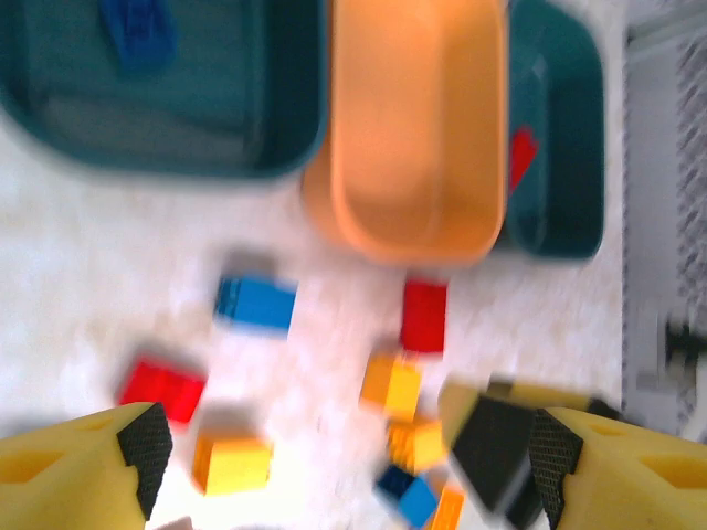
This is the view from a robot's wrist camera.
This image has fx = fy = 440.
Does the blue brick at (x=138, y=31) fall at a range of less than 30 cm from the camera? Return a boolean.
true
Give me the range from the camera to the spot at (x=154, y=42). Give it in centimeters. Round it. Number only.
25
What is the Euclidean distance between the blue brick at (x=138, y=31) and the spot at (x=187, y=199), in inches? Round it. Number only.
4
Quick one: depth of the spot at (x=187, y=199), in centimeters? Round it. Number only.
28
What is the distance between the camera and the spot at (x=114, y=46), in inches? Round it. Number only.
10
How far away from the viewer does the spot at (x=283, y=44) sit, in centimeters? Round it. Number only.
29
